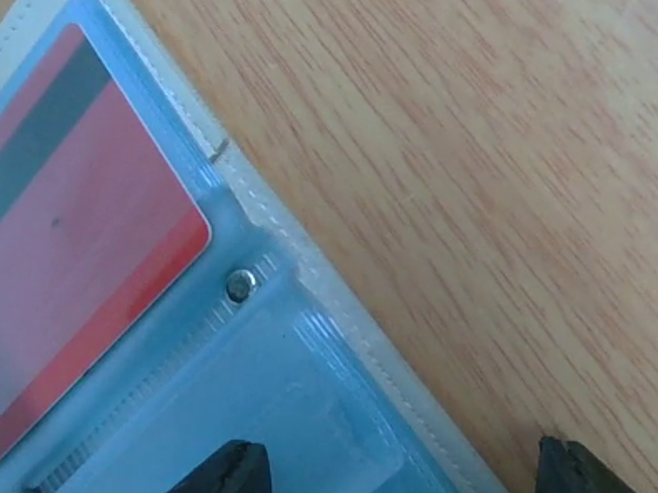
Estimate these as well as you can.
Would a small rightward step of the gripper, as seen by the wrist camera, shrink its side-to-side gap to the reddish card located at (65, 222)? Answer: no
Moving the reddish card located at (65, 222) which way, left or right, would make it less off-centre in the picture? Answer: right
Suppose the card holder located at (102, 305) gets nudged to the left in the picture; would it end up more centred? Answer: no
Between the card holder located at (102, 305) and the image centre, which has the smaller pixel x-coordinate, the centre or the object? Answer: the object
